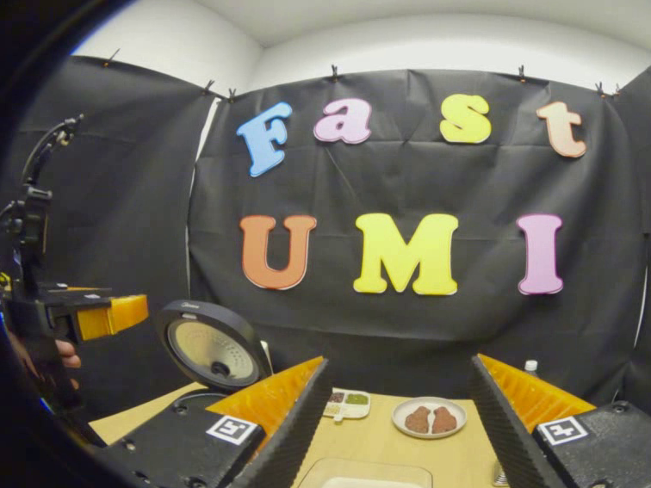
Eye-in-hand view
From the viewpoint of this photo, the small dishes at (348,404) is 0.674 m away.
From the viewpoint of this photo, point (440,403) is 0.613 m away.
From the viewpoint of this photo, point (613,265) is 0.562 m away.
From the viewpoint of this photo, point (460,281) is 0.821 m away.
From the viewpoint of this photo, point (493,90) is 0.855 m away.
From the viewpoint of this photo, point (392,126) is 0.995 m away.
